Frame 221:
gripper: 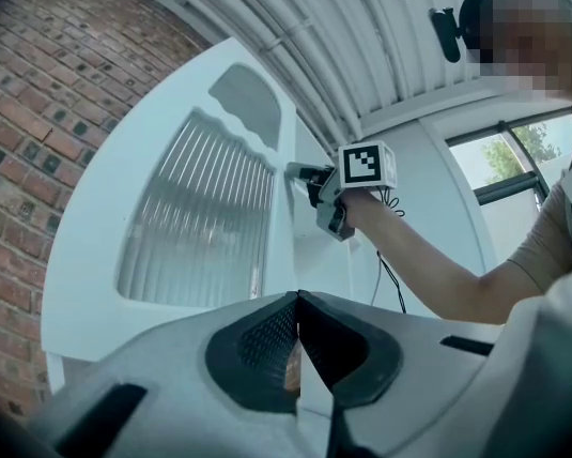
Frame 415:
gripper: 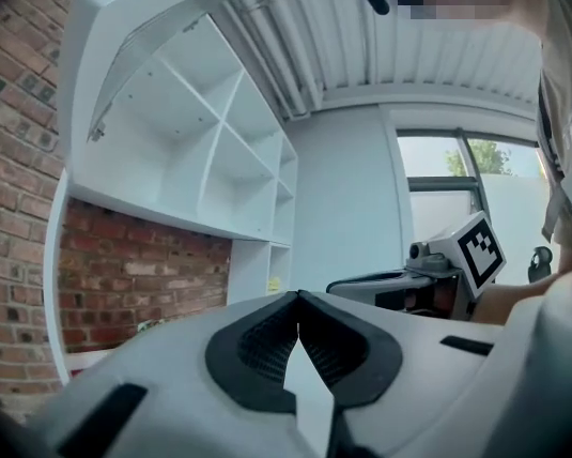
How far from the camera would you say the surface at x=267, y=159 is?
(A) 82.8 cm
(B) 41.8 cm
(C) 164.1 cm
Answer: (A) 82.8 cm
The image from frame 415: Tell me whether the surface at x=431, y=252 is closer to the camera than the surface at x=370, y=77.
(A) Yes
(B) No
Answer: (A) Yes
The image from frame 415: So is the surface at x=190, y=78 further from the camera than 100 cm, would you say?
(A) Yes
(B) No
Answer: (B) No
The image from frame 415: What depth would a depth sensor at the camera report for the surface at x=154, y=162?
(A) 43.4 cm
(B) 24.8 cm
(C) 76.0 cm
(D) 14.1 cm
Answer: (A) 43.4 cm
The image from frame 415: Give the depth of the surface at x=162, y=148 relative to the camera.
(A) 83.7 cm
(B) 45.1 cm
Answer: (B) 45.1 cm
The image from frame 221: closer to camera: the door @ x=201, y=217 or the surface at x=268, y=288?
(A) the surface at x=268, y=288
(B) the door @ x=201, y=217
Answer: (B) the door @ x=201, y=217
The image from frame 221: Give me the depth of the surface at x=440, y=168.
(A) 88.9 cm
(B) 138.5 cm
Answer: (A) 88.9 cm
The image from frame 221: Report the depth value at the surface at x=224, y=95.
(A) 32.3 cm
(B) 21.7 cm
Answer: (B) 21.7 cm
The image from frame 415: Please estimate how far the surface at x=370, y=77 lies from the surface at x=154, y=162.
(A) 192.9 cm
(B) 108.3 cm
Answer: (A) 192.9 cm
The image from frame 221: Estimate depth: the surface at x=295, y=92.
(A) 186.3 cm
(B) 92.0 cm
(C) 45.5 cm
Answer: (B) 92.0 cm
